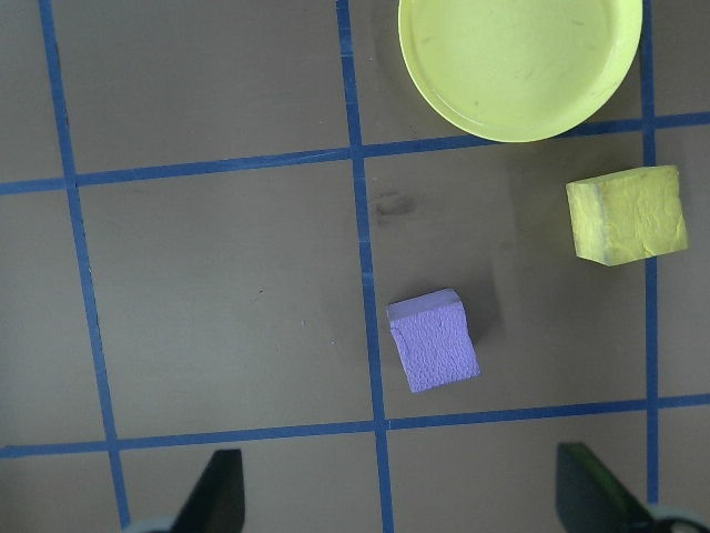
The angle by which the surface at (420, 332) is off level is 2 degrees.
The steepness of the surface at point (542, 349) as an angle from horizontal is 0 degrees.
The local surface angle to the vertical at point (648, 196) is 85 degrees.
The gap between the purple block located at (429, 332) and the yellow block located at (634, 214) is 10.4 cm.
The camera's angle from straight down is 8 degrees.
